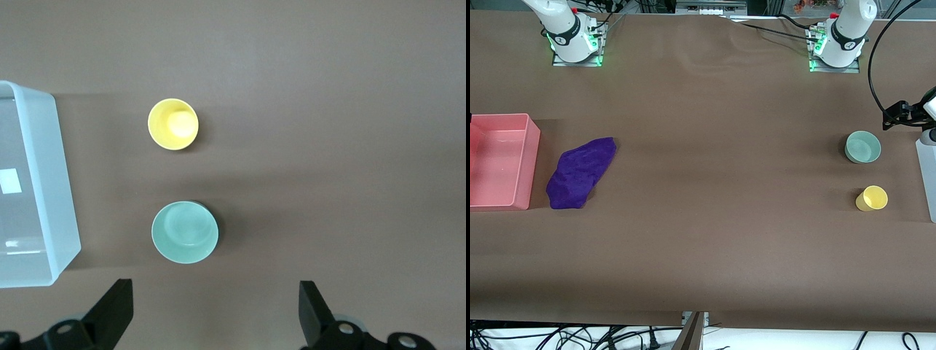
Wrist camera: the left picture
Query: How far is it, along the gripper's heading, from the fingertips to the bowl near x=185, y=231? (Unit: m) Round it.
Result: 0.38 meters
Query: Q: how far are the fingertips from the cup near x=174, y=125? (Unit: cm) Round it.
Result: 38 centimeters
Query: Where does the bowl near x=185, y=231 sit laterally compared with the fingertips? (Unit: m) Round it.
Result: left by 0.09 meters
